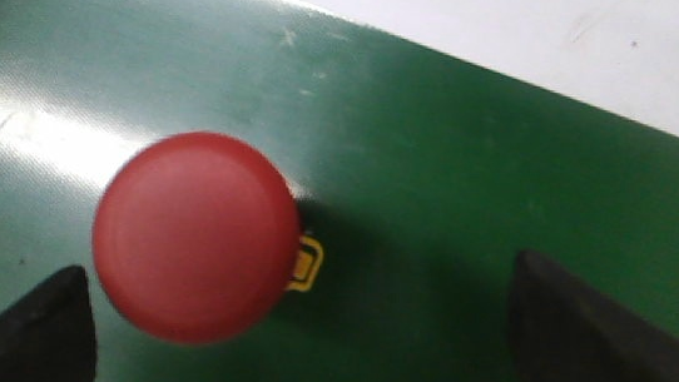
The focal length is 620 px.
<question>distance gripper fingertips→the red button (centimetres)? Roughly is fine. Tell me briefly.</question>
<answer>Distance from the claw tips to the red button is estimated at 3 centimeters.</answer>
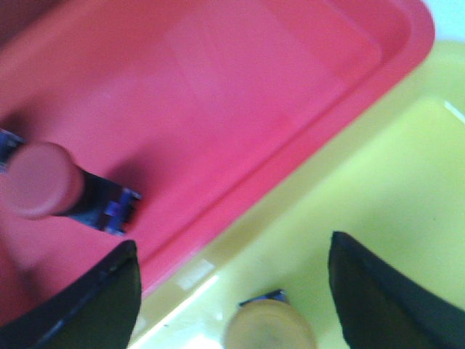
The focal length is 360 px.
<question>distance gripper fingertips→the red button @ (40, 181) (centimetres)? Roughly is fine. Tell me briefly.</question>
<answer>Distance from the claw tips to the red button @ (40, 181) is estimated at 11 centimeters.</answer>
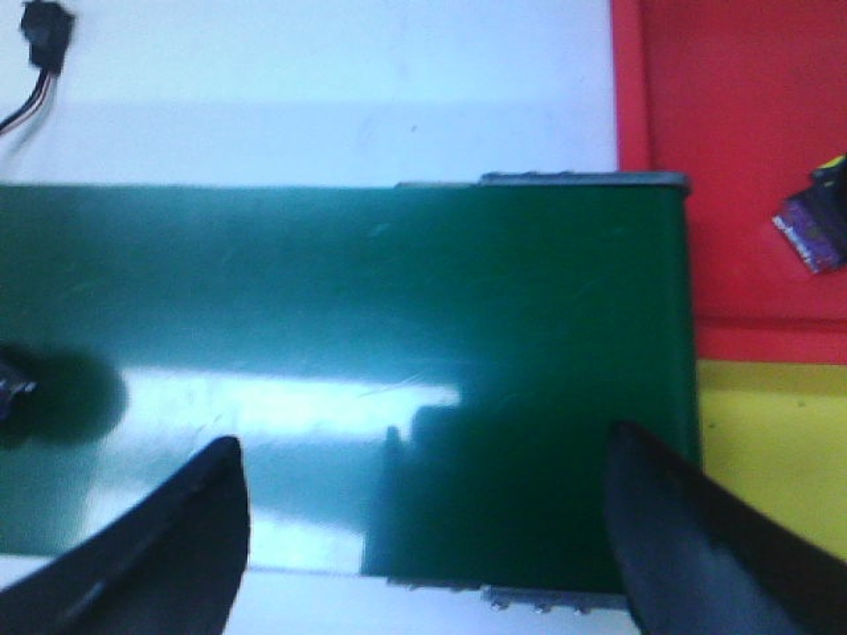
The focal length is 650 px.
<question>distance gripper fingertips→the yellow tray @ (774, 451) (centimetres)? Roughly is fine. Tell me briefly.</question>
<answer>Distance from the claw tips to the yellow tray @ (774, 451) is estimated at 23 centimeters.</answer>
